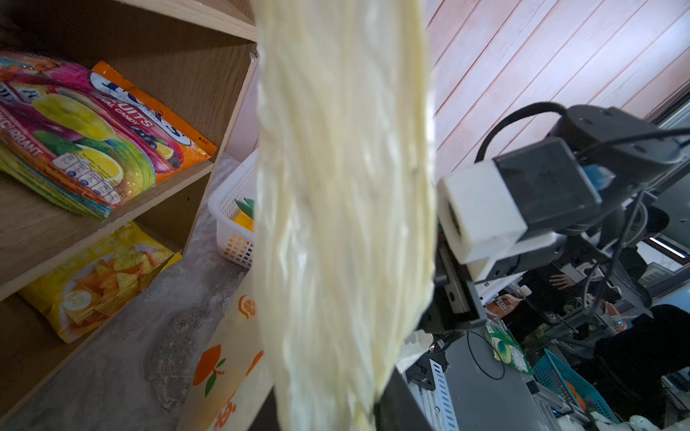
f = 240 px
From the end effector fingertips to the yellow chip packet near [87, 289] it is 31.0 centimetres.
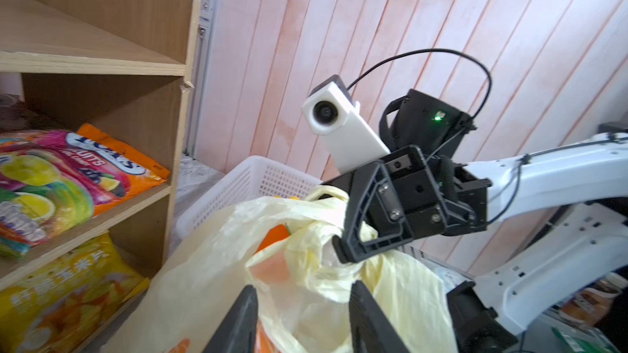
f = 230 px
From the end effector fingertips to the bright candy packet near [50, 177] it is 26.6 centimetres.
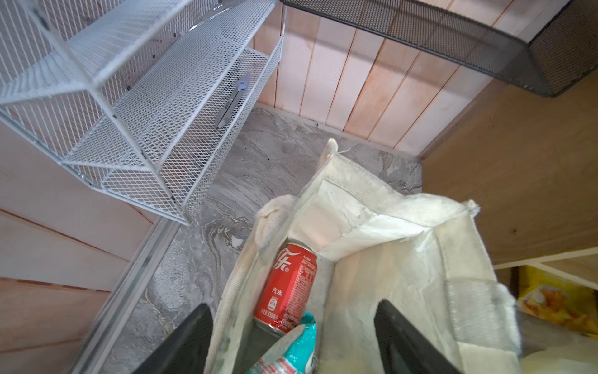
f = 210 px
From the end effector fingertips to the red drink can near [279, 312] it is 20.7 centimetres.
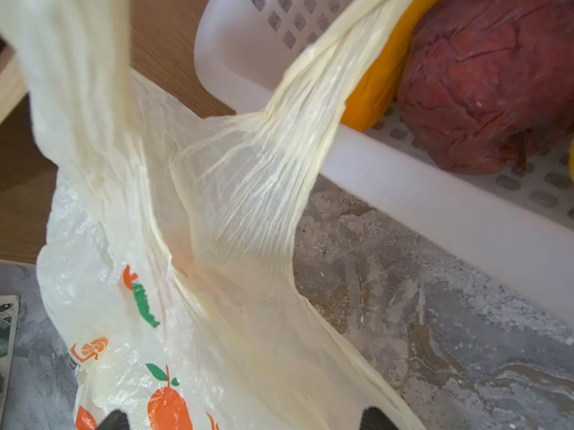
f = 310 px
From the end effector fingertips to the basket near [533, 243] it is 9.0 centimetres.
